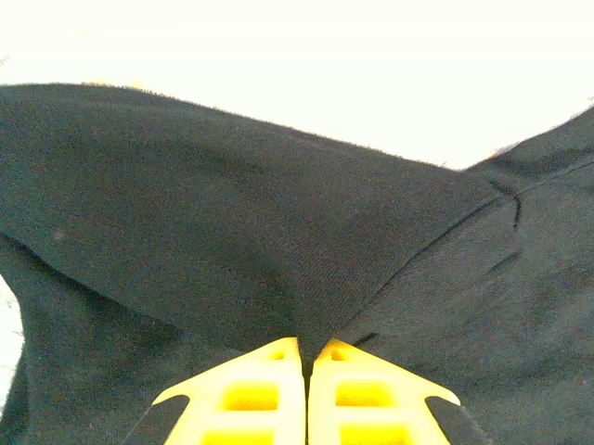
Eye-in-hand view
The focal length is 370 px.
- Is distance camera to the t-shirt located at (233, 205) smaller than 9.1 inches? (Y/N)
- Y
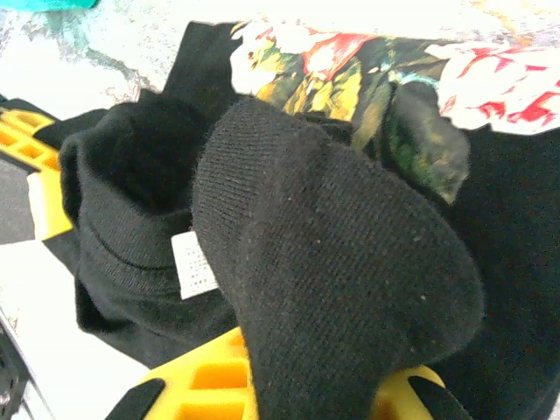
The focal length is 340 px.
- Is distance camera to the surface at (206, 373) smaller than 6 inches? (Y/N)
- Y
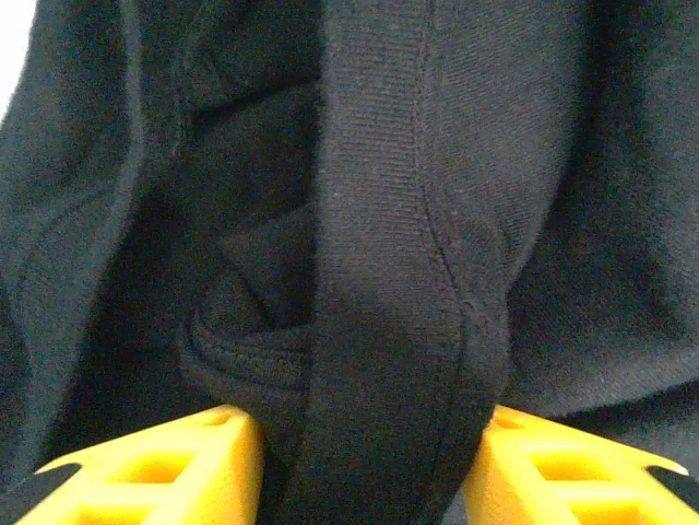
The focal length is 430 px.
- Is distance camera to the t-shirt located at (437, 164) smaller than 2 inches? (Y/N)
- N
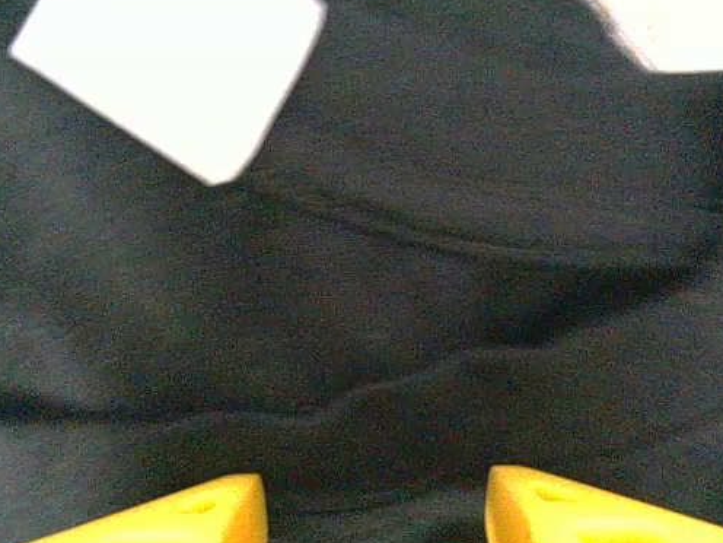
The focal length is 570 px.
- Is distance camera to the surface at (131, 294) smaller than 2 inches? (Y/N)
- N
